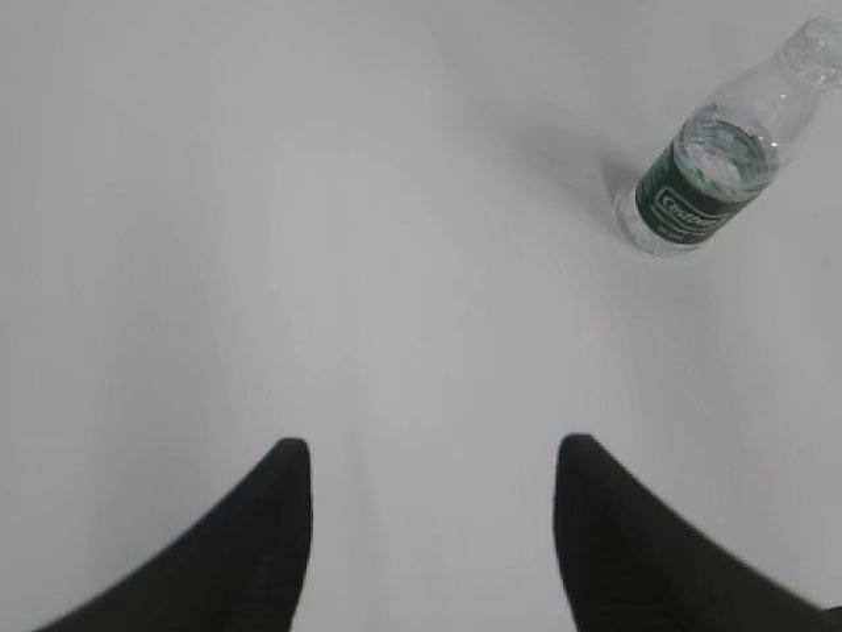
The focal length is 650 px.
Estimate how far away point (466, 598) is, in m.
0.33
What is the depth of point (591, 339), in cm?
39.6
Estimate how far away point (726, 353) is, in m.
0.40
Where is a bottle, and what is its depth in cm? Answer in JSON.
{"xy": [743, 134], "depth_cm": 33.2}
